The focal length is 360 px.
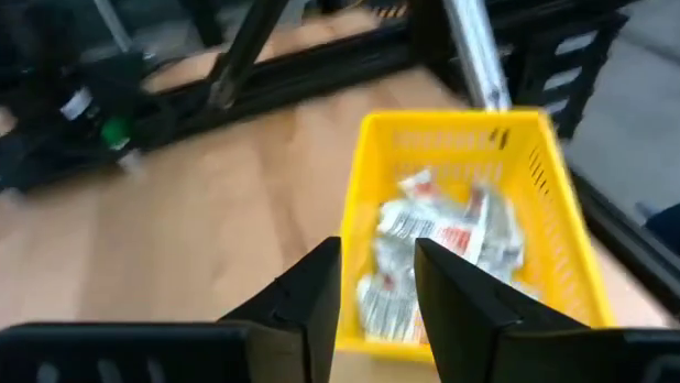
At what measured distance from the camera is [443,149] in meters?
0.24

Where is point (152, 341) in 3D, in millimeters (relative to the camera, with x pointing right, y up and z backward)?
(-18, -14, -34)

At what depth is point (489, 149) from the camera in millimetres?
233

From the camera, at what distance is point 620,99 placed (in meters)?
1.44

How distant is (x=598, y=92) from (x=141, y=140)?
1.77 meters

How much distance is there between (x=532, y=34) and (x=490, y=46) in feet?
0.42

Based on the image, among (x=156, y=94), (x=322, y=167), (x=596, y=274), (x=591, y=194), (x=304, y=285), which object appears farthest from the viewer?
(x=156, y=94)

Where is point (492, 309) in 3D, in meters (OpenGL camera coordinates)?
(0.027, -0.021, -0.062)

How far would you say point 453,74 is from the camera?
1.144 feet

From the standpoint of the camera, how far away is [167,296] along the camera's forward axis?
23.5 centimetres

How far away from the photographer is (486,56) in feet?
0.96

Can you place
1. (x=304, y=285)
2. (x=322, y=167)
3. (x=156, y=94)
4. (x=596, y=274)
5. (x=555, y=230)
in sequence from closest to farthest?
(x=304, y=285)
(x=596, y=274)
(x=555, y=230)
(x=322, y=167)
(x=156, y=94)

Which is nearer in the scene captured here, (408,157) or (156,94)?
(408,157)

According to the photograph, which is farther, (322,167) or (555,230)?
(322,167)

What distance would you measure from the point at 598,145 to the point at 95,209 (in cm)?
153.5

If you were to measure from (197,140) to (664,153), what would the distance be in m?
1.55

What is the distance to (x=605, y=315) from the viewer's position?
13.3cm

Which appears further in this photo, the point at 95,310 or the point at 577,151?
the point at 577,151

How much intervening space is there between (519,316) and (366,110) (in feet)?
0.96

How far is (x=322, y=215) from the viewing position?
0.26 m

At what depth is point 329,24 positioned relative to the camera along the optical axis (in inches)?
18.45

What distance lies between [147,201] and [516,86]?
1.341ft

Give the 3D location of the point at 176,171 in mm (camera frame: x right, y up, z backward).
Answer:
(-145, 18, -318)
